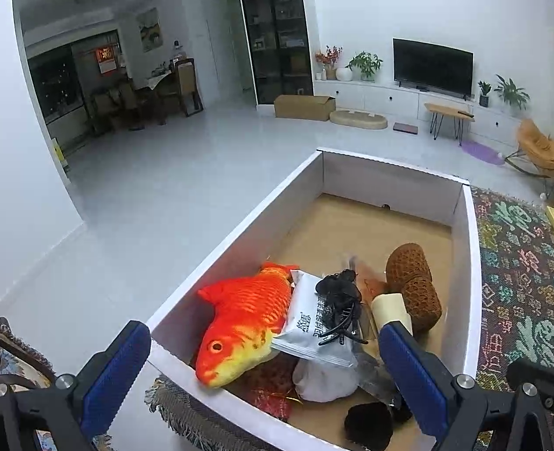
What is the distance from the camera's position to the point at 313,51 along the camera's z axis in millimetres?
2616

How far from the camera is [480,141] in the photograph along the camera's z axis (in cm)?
211.4

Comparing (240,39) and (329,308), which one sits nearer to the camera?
(329,308)

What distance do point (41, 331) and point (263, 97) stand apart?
336.1 cm

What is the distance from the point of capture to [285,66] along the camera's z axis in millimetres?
2866

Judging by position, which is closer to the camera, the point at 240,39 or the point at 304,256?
the point at 304,256

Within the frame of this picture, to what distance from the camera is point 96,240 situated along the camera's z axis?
149.3 cm

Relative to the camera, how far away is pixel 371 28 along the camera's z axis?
2212mm

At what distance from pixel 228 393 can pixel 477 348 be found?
0.24m

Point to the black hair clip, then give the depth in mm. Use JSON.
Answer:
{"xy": [341, 302], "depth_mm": 291}

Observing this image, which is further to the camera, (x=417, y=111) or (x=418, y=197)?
(x=417, y=111)

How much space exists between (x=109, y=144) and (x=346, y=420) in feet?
14.07

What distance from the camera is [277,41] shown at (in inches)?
106.56

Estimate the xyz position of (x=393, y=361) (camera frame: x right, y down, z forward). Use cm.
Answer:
(4.7, 5.2, 9.0)

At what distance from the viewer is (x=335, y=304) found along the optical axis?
0.959 ft

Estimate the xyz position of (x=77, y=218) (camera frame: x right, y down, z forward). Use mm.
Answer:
(-1445, -79, 1581)

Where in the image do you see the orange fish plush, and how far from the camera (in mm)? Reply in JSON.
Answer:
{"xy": [246, 320], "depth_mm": 236}

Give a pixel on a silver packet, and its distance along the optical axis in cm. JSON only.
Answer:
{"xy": [310, 325], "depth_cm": 26.2}

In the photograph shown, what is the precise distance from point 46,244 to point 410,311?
207.9cm

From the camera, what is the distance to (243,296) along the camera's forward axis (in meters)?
0.27
